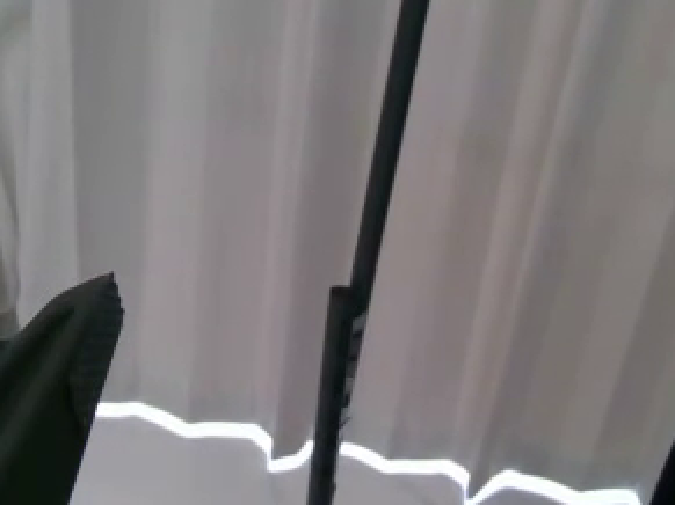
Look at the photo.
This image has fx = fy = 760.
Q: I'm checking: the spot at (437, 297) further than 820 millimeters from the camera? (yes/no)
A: Yes
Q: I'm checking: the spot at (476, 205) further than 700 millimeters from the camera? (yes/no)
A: Yes
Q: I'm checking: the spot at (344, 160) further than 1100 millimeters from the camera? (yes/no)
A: Yes
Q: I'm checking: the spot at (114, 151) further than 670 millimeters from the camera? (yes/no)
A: Yes
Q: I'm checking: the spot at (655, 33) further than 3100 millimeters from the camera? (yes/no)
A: No
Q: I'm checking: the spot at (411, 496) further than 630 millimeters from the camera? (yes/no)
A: Yes
